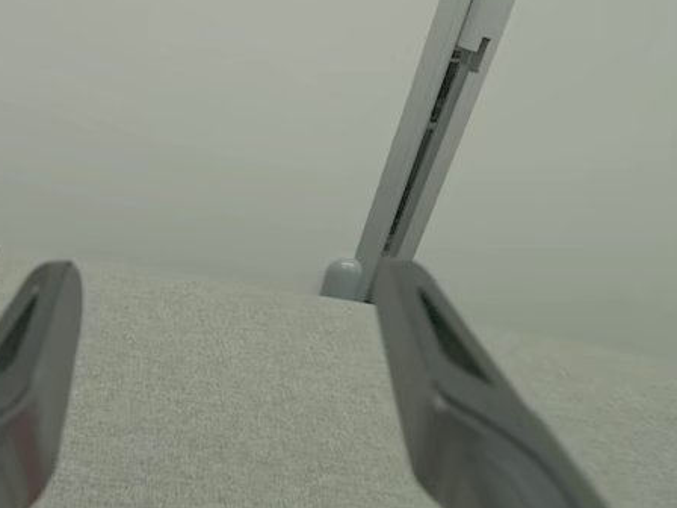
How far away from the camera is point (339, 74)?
0.676 metres

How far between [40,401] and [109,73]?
613mm

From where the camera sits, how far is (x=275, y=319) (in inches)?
16.55

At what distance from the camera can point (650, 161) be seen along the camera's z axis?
0.772 m

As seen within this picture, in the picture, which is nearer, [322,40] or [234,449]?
[234,449]

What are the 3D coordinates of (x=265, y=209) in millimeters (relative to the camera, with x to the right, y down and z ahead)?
(-74, -43, 732)

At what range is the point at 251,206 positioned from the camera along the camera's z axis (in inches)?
28.67

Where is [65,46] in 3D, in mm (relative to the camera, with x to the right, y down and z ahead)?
(-242, -183, 622)

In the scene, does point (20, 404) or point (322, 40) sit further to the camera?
point (322, 40)

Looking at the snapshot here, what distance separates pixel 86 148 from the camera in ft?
2.209

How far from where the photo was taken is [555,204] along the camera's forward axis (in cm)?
78.4

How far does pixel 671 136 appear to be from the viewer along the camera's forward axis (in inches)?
29.90

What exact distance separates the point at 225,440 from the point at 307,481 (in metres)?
0.037

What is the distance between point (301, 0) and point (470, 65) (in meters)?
0.170

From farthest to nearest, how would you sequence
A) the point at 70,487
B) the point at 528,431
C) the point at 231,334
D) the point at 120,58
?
1. the point at 120,58
2. the point at 231,334
3. the point at 70,487
4. the point at 528,431

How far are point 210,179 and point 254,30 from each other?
151mm

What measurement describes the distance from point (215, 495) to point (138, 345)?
10.2 centimetres

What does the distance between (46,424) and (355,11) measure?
0.610m

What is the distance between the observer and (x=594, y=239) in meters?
0.812

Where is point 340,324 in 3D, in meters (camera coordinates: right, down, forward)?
(0.000, 0.040, 0.438)

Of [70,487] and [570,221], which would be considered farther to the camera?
[570,221]

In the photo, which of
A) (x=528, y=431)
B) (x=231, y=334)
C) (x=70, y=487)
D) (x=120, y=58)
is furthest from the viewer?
(x=120, y=58)

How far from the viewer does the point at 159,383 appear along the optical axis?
1.106 feet
